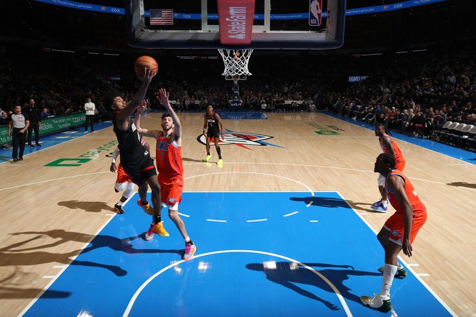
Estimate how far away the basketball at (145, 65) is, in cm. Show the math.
Edges: (134, 65), (158, 65)
True size ≈ 26.5 cm
Size in the image = 158 - 134 = 24 px
Focal length ≈ 330 px
Distance from the camera = focal length · true size / size in the image = 330 · 26.5 / 24 = 364.4 cm
